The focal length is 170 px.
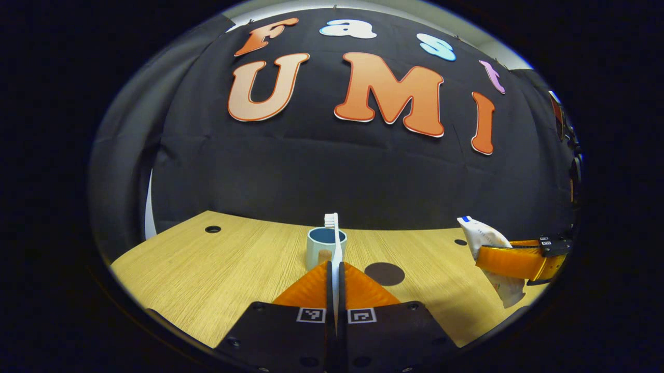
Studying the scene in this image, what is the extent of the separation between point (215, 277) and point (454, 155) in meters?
0.819

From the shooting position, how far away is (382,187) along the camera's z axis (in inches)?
21.24

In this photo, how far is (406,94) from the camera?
16.53 inches

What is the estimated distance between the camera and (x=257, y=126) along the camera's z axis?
0.492 m

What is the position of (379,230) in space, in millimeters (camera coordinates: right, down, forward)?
(178, 171, 582)

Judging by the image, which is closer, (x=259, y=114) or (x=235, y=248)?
(x=235, y=248)

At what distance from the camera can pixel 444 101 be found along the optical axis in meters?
0.449

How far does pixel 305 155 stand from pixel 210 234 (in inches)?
16.02

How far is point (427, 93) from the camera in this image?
416 millimetres

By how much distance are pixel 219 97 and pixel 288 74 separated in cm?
30.9

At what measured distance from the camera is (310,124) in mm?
481

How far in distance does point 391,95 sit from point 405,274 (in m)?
0.579

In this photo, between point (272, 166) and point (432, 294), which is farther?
point (272, 166)

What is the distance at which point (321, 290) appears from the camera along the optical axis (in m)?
0.088

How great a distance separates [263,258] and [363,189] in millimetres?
383

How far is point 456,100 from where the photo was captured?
44.9 centimetres

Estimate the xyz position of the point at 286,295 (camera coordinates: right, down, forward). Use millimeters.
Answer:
(-27, 73, 78)

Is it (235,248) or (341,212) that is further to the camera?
(341,212)

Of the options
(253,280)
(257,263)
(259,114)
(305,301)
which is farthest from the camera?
(259,114)

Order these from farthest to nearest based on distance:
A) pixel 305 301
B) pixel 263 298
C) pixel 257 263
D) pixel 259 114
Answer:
pixel 259 114 → pixel 257 263 → pixel 263 298 → pixel 305 301

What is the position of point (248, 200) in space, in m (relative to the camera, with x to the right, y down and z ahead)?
(-0.306, 0.046, 0.555)

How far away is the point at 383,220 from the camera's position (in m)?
0.576

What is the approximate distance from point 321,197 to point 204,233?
1.322 ft
